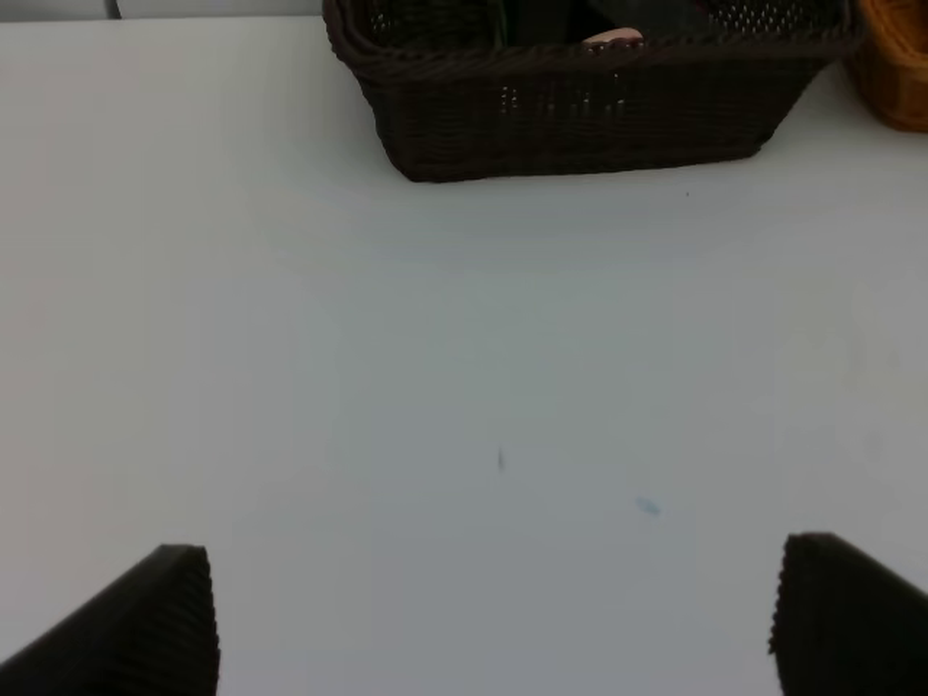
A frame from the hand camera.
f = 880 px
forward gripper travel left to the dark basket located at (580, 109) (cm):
40
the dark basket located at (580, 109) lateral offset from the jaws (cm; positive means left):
-6
